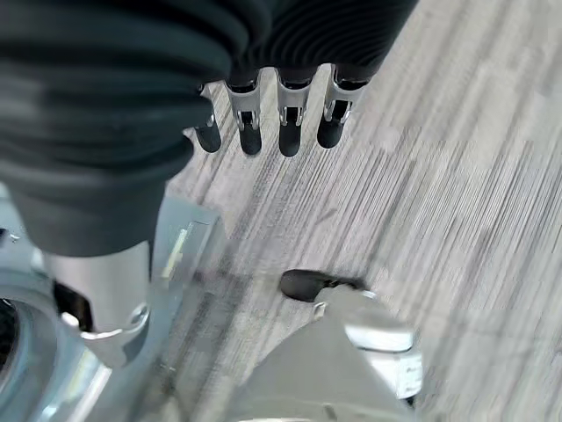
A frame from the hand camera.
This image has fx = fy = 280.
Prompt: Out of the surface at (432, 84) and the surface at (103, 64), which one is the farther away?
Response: The surface at (432, 84)

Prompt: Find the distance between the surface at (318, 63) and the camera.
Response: 0.081 metres

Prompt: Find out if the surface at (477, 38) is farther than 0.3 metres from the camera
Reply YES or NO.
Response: YES

